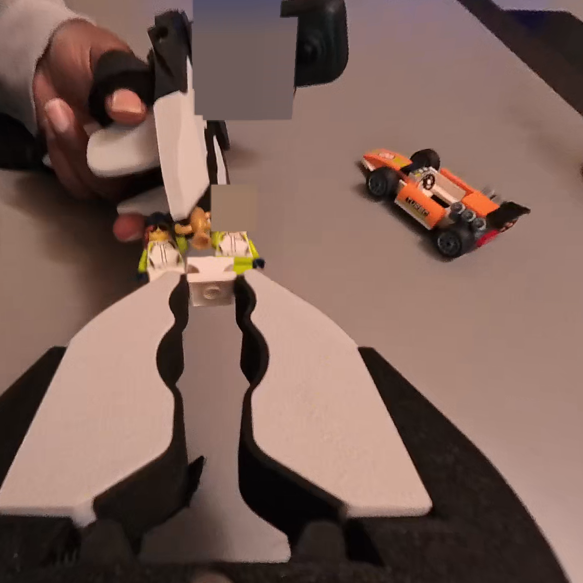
**which is deeper the spot at pixel (381, 182) or the spot at pixel (488, 75)**
The spot at pixel (488, 75) is the farther one.

**Between the spot at pixel (183, 442) and the spot at pixel (513, 363), how much farther out is the latter?**
7.0 inches more distance.

**From the spot at pixel (488, 75), how far is the spot at pixel (66, 452)?**
They're about 20.7 inches apart.

**what depth is the spot at pixel (59, 214) at**
Depth: 10.0 inches.

**depth from camera for the spot at pixel (66, 452)**
It's roughly 2.5 inches from the lens.

**How far is the spot at pixel (513, 363) from the spot at pixel (121, 23)?**
~18.6 inches

**Distance from camera to the spot at pixel (121, 23): does it exceed 30 inches? Answer yes or no.**
No

